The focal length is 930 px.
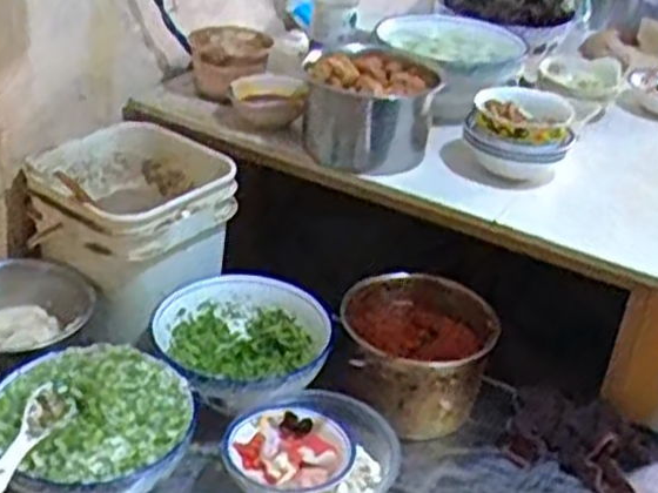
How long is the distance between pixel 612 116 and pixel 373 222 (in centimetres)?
36.4

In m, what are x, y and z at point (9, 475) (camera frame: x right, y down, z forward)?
(-0.278, 0.200, 0.811)

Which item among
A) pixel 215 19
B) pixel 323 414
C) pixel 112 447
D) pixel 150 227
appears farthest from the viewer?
pixel 215 19

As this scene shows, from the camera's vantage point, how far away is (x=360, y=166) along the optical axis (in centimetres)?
111.4

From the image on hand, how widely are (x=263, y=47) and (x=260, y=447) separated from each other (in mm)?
612

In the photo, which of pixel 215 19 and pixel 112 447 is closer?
pixel 112 447

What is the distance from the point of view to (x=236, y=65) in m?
1.193

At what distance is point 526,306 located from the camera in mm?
1163

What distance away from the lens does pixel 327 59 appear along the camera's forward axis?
109.8 centimetres

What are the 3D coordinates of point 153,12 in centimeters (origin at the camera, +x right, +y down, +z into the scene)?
(-23.2, -30.9, 122.9)

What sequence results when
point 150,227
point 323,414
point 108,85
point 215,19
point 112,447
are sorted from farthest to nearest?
1. point 215,19
2. point 108,85
3. point 150,227
4. point 323,414
5. point 112,447

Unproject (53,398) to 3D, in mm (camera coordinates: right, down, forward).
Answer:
(-268, 148, 906)

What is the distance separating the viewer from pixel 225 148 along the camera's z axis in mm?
1219

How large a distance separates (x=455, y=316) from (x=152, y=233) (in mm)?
362

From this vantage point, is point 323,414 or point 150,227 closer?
point 323,414

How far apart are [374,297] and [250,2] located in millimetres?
569

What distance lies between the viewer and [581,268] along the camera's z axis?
103.6 cm

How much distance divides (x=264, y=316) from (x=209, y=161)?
21.8 cm

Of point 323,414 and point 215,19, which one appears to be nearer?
point 323,414

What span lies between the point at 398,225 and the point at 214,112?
28.7cm

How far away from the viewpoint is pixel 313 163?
1149 millimetres

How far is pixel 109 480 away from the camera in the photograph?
2.693ft

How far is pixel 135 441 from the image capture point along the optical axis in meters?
0.851
